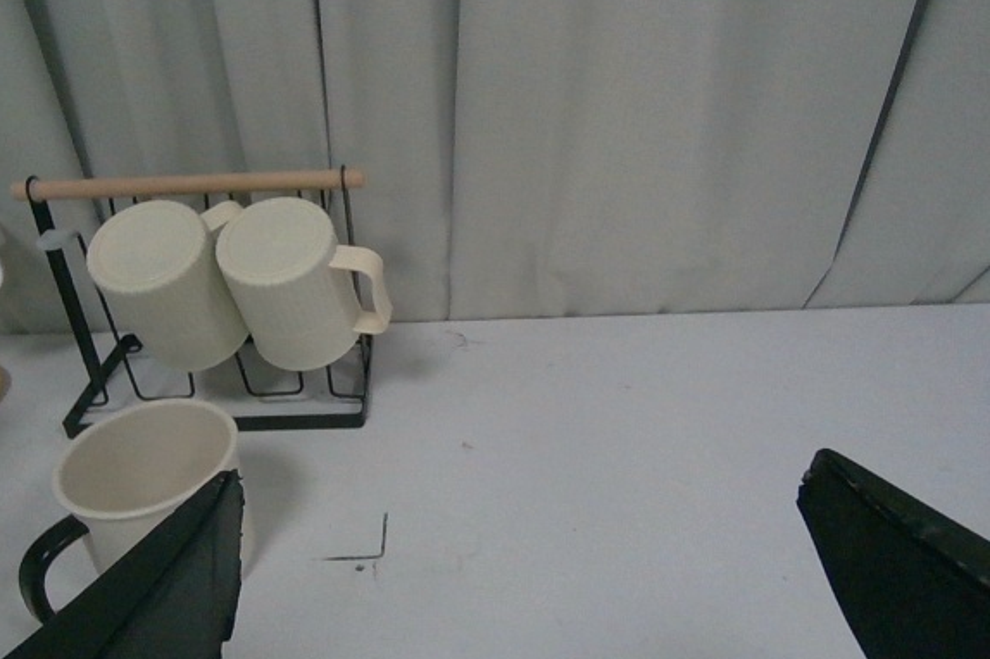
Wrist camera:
Could a parallel gripper set to 4.7cm close around the cup @ [287, 268]?
Answer: no
